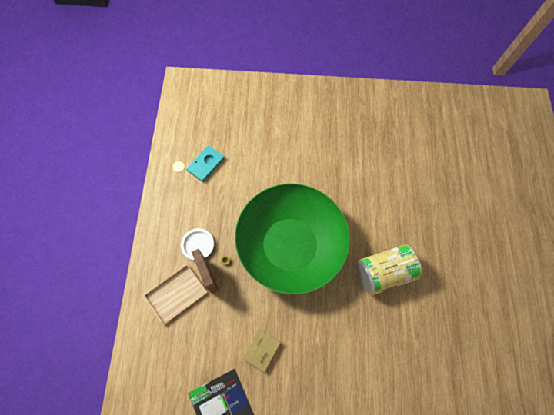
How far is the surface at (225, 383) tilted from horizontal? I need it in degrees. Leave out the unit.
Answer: 45
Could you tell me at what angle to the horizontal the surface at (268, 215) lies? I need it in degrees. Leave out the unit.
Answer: 38
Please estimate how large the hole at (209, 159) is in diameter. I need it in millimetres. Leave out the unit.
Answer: 24
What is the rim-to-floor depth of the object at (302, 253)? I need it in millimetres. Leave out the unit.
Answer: 64
